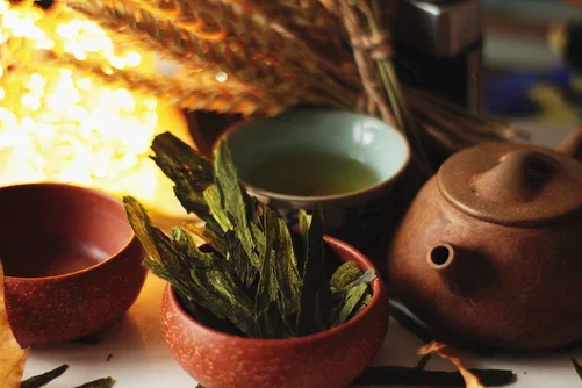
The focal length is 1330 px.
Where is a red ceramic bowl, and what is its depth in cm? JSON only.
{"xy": [278, 356], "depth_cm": 36.6}
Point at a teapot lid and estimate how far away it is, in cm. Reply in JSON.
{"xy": [516, 184], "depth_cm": 39.7}
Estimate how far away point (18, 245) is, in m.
0.444
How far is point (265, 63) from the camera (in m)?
0.460
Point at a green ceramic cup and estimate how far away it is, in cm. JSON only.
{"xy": [331, 143], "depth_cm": 48.1}
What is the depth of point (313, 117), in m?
0.483
